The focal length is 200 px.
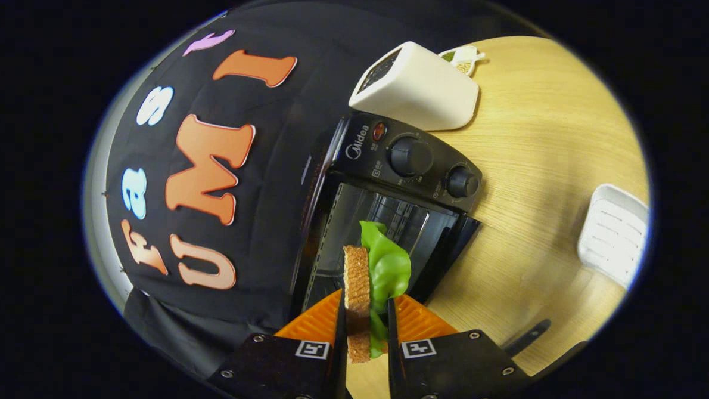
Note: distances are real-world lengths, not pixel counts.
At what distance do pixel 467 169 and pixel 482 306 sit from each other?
0.591ft

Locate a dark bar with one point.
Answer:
[525, 336]

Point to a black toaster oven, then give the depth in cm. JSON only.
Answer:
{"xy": [411, 160], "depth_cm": 14.0}

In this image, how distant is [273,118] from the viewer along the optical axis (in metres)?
0.513

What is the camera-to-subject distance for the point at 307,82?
0.502 metres

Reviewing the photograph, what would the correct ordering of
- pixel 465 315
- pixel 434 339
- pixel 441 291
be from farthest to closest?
pixel 441 291 > pixel 465 315 > pixel 434 339

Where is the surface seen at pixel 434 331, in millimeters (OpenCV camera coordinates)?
(40, 76, 71)

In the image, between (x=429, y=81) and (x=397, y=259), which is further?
(x=429, y=81)

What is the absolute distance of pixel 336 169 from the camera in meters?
0.142

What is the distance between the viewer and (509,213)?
0.173 metres

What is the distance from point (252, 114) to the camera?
1.603 ft

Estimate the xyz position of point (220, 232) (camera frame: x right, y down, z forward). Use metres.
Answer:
(-0.476, 0.125, 0.566)

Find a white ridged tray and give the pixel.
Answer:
(614, 231)

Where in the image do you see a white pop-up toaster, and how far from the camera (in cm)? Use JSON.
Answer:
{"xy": [417, 85], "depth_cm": 19.5}

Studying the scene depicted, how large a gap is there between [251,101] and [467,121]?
587mm

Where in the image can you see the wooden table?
(543, 139)

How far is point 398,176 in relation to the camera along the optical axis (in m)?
0.156

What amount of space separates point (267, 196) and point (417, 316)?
59.1cm

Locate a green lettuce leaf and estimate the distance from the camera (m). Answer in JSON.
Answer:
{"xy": [388, 268], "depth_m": 0.121}

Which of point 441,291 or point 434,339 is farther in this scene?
point 441,291

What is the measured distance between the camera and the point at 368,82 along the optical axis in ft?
0.943

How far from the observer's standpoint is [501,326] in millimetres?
117

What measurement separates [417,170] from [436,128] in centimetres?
20.2
